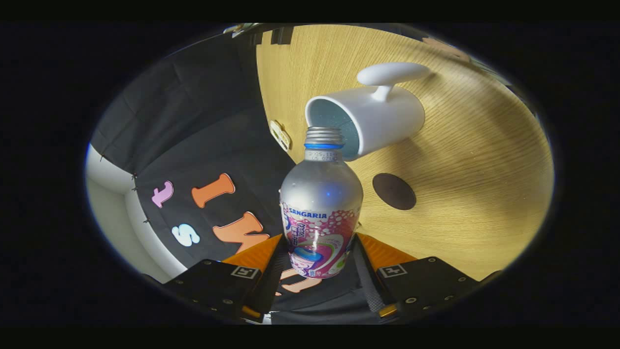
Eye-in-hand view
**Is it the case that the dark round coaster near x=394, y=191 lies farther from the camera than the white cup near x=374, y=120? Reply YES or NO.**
YES

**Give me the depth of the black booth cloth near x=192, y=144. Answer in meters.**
approx. 0.60 meters

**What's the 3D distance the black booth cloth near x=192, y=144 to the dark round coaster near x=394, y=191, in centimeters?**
approx. 80 centimeters

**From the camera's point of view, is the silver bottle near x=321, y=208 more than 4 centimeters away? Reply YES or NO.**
YES

